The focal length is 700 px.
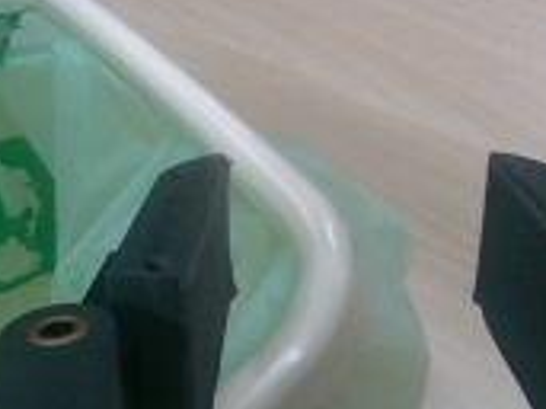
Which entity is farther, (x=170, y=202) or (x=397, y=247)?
(x=397, y=247)

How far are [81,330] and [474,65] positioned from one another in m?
0.300

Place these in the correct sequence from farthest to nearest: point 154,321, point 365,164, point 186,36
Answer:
1. point 186,36
2. point 365,164
3. point 154,321

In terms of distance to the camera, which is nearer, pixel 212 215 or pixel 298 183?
pixel 212 215

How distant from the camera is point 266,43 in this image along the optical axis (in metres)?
0.368

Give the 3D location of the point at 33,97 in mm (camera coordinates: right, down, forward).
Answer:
(-63, -28, 182)

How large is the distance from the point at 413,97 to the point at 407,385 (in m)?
0.139

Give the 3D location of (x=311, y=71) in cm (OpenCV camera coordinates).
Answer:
(2.0, -6.8, 35.1)

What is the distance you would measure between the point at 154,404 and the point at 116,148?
0.101 m

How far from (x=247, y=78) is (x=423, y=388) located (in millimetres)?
181

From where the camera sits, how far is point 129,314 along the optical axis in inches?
2.84

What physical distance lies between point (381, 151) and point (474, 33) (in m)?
0.088

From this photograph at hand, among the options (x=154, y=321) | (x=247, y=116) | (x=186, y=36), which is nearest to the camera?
(x=154, y=321)

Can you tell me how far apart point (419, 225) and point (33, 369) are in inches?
9.47

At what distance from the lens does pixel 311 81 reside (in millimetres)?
347

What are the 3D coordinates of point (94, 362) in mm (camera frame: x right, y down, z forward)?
(-16, 14, 64)

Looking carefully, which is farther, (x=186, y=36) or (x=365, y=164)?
(x=186, y=36)

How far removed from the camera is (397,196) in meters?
0.298

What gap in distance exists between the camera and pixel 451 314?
264 millimetres

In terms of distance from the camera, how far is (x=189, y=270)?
7.4cm

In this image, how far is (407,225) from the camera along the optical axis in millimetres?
290

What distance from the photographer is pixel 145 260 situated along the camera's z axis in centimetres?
7.5

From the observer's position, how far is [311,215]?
0.123 metres
